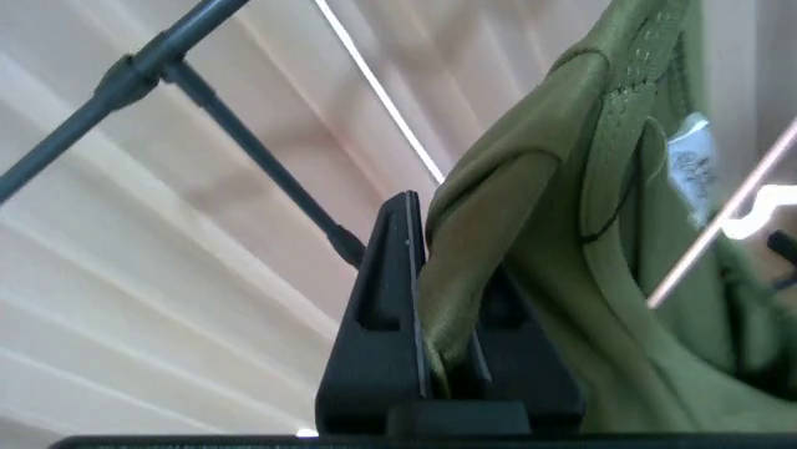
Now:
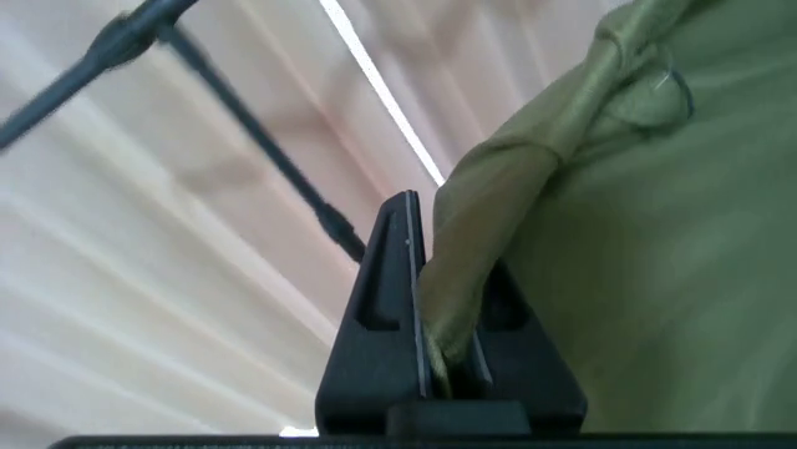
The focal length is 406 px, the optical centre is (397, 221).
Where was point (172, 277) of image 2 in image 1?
[184, 292]
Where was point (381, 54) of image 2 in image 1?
[383, 63]
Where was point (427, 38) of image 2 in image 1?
[430, 46]
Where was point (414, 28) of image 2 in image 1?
[415, 35]
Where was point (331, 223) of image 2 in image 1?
[344, 244]
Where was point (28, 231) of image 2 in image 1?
[39, 255]
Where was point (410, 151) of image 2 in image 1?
[416, 158]
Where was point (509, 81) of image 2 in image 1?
[514, 84]
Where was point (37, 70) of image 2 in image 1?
[40, 100]
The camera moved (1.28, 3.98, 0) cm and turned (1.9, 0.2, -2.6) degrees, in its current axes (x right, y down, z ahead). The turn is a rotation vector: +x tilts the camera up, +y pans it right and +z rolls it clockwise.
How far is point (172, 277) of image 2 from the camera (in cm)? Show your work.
In image 1: (184, 292)
Lens distortion: small
Corrected for the turn = (184, 292) rotated by (-1.9, -0.2, 2.6) degrees = (178, 296)
Disparity in y = 296 - 277 = 19 px
Pixels from centre = 296 - 221 = 75 px
Depth = (focal length * move down - pixels from centre * move ahead) / disparity = (406 * 3.98 - 75 * 0) / 19 = (1615.88 - 0) / 19 = 1615.88 / 19 = 85.0 cm
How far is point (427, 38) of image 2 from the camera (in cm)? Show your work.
In image 1: (430, 46)
Lens distortion: small
Corrected for the turn = (430, 46) rotated by (-1.9, -0.2, 2.6) degrees = (436, 63)
Disparity in y = 63 - 38 = 25 px
Pixels from centre = 63 - 221 = -158 px
Depth = (focal length * move down - pixels from centre * move ahead) / disparity = (406 * 3.98 - (-158) * 0) / 25 = (1615.88 - 0) / 25 = 1615.88 / 25 = 64.6 cm
